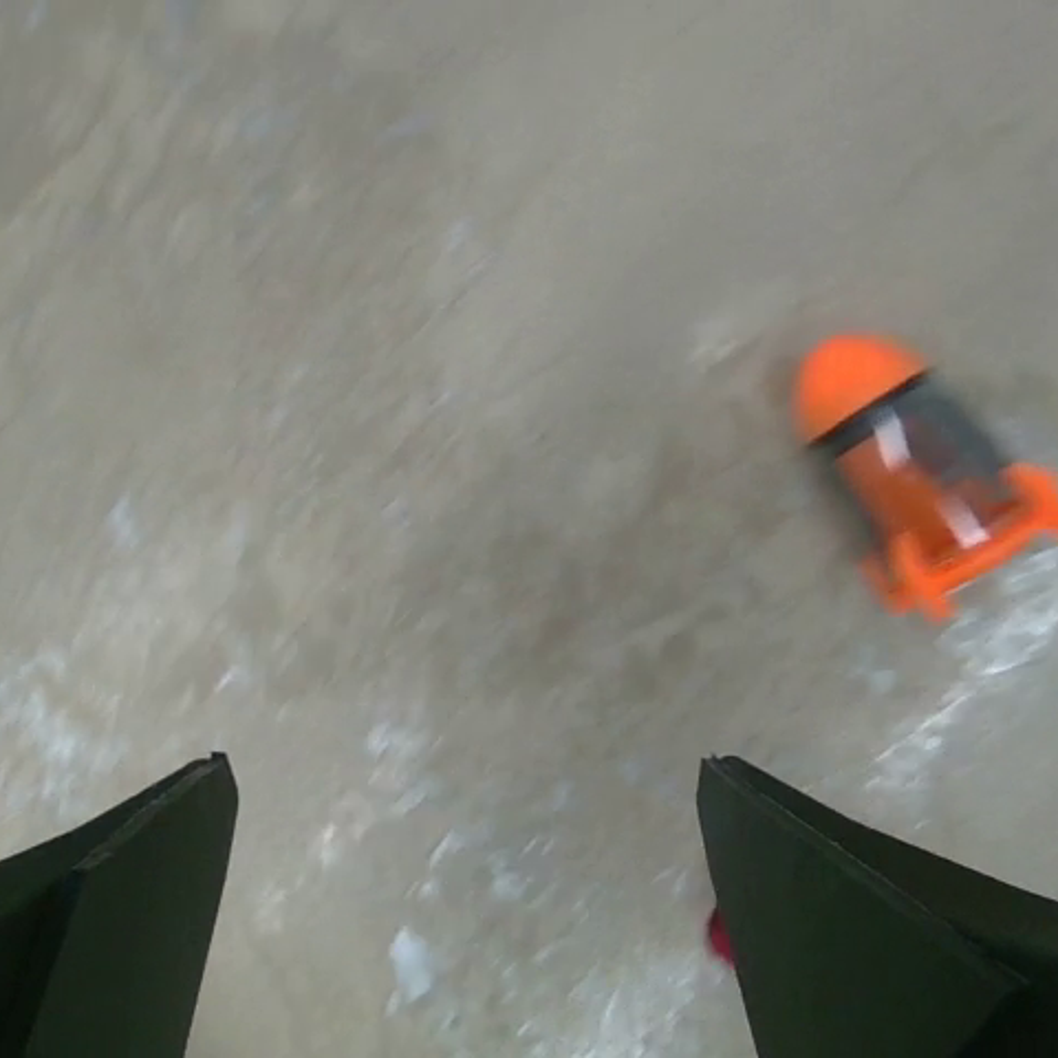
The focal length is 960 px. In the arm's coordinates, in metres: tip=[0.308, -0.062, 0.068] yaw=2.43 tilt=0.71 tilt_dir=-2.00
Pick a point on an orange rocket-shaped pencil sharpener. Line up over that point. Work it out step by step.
Orange rocket-shaped pencil sharpener: at (948, 505)
Where the gripper would land: (531, 696)
Gap right in the image: about 0.075 m
Gap up in the image: about 0.041 m
Image right, in the arm's axes = (cos(yaw), sin(yaw)) = (cos(2.43), sin(2.43)) = (-0.757, 0.653)
Image up, in the arm's axes = (-sin(yaw), cos(yaw)) = (-0.653, -0.757)
Move = gap right * image right + gap up * image up = 0.075 * (-0.757, 0.653) + 0.041 * (-0.653, -0.757) = (-0.084, 0.018) m
New position = tip + move = (0.308, -0.062) + (-0.084, 0.018) = (0.224, -0.044) m
Distance to move = sqrt((-0.084)^2 + 0.018^2) = 0.086 m
Already lined up (within 0.02 m)? 0.086 >= 0.02, so no
